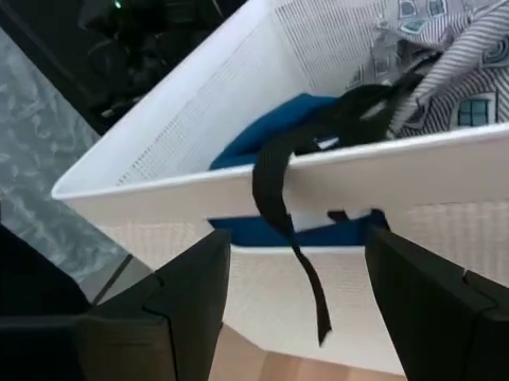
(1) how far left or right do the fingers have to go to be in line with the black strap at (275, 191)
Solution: Left 0.4 inches
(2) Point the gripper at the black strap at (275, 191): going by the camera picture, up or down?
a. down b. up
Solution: b.
